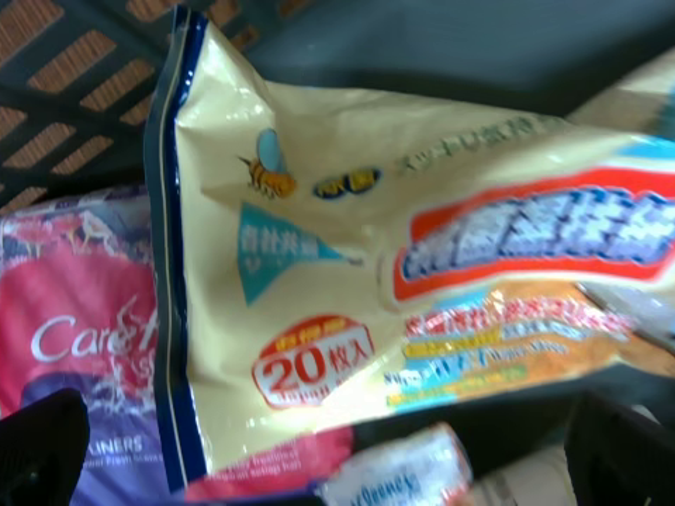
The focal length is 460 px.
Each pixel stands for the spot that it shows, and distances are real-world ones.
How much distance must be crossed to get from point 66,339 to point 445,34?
19.0 centimetres

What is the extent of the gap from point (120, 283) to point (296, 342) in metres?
0.066

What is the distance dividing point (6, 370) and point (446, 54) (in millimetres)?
213

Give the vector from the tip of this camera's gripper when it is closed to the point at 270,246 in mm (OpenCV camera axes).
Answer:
(-14, -36, 32)

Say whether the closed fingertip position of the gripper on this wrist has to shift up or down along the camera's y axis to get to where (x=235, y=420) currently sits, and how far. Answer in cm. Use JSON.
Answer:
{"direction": "down", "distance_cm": 1.9}

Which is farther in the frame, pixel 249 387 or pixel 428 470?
pixel 428 470

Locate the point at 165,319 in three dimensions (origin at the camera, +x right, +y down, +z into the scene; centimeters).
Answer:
(-5.0, 1.9, 13.0)

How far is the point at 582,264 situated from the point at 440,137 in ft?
0.191

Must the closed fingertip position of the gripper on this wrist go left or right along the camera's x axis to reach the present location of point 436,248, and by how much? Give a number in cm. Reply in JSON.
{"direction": "right", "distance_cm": 3.4}

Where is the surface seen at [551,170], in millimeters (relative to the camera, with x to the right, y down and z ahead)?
(59, -23, 128)

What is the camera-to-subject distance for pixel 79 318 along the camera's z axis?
154 mm

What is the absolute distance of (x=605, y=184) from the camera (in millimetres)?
129

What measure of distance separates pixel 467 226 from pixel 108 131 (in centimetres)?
13.6

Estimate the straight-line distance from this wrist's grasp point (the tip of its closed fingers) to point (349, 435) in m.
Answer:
0.084

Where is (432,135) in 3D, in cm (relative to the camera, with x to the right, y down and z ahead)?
(2.8, -3.5, 13.9)

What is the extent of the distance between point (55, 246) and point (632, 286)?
0.191 m

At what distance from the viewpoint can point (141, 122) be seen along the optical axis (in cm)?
17.9

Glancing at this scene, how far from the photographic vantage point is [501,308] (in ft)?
0.497

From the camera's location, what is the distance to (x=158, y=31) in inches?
5.38

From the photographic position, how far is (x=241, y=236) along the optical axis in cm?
12.4

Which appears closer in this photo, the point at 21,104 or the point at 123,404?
the point at 21,104

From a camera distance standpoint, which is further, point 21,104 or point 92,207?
point 92,207

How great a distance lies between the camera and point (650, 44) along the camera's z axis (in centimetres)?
18.8

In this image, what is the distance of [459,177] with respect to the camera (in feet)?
0.433

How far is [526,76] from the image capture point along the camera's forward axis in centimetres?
19.4
